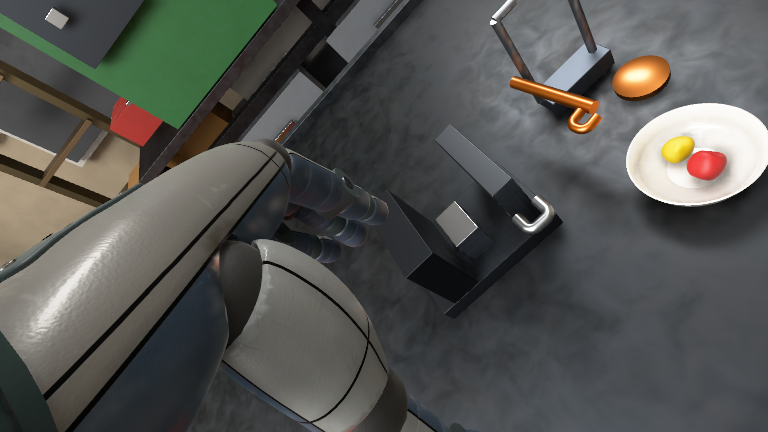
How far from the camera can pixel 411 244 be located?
66.7 cm

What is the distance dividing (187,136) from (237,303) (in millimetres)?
2493

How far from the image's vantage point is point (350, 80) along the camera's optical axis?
1.385 m

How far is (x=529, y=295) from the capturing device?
2.359 feet

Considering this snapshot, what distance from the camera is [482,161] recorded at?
2.121 ft

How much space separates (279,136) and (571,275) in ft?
7.252

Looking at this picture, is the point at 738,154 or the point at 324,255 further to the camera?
the point at 738,154

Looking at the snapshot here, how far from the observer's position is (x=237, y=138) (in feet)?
8.280

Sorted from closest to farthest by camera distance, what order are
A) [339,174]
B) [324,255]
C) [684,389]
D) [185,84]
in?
1. [339,174]
2. [324,255]
3. [684,389]
4. [185,84]

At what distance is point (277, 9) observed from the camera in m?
2.081

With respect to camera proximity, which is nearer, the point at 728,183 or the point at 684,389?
the point at 684,389

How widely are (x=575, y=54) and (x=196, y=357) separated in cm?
92.3

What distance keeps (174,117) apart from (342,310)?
2445 millimetres

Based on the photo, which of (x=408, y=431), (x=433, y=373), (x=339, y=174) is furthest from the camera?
(x=433, y=373)

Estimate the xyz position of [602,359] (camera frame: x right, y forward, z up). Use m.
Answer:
(0.325, 0.613, -0.214)

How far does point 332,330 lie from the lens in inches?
3.33

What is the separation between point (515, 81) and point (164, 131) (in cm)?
228.4

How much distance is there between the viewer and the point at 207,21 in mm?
1991

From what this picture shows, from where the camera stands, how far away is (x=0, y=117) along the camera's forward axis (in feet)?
9.011

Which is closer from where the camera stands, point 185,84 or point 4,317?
point 4,317

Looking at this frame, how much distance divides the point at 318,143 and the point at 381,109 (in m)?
0.261

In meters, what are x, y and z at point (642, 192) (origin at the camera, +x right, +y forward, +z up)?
(0.423, 0.673, 0.038)

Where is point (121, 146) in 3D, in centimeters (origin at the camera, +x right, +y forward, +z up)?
(-211.9, 332.2, 56.1)
